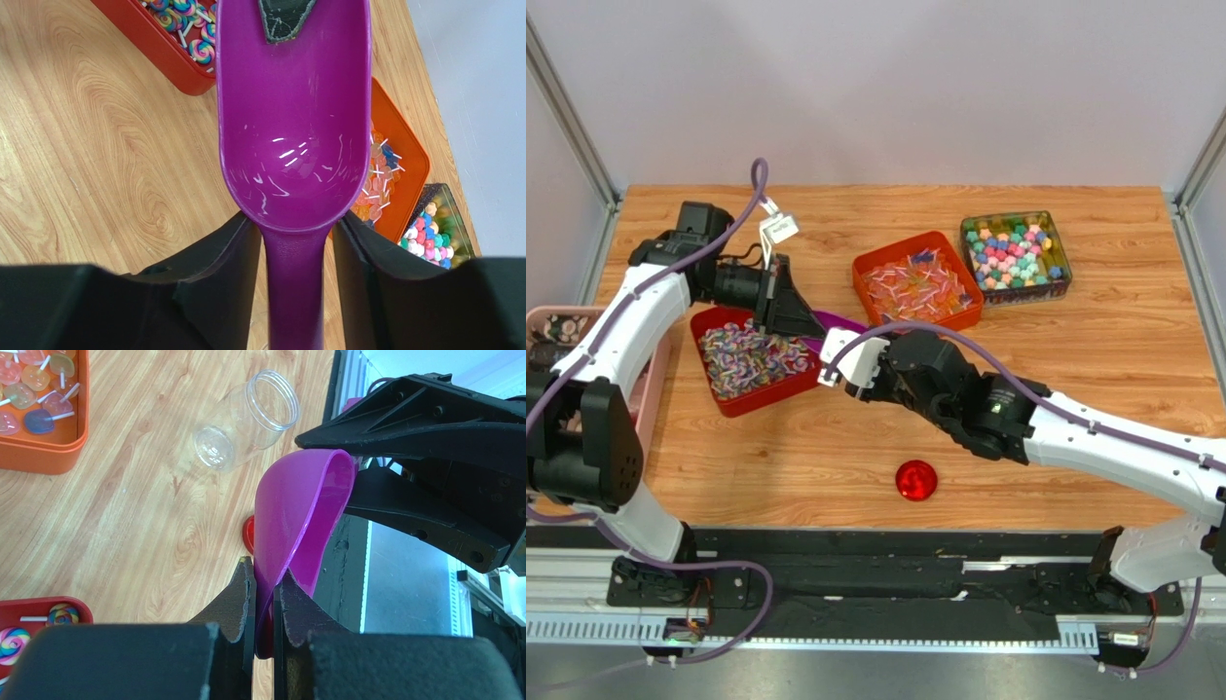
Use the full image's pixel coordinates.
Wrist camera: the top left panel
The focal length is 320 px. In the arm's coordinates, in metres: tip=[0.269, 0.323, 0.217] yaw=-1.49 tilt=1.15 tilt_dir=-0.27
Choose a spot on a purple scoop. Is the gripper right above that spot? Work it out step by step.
Purple scoop: at (293, 146)
Where the gripper would land: (175, 215)
Offset right in the image ≈ -0.015 m (as if seen from straight overhead; perspective puts the point's pixel right of the landing spot)
Offset up in the image ≈ 0.025 m
Image right, in the arm's axes = (cos(yaw), sin(yaw)) = (cos(-1.49), sin(-1.49)) = (0.081, -0.997)
Image up, in the arm's axes = (-sin(yaw), cos(yaw)) = (0.997, 0.081)
Move = offset right × image right + offset up × image up = -0.015 × (0.081, -0.997) + 0.025 × (0.997, 0.081) = (0.024, 0.017) m
New position = tip + move = (0.269, 0.323) + (0.024, 0.017) = (0.293, 0.340) m
Length of the move = √(0.024² + 0.017²) = 0.029 m
Lined up (within 0.02 m)? 0.029 ≥ 0.02, so no
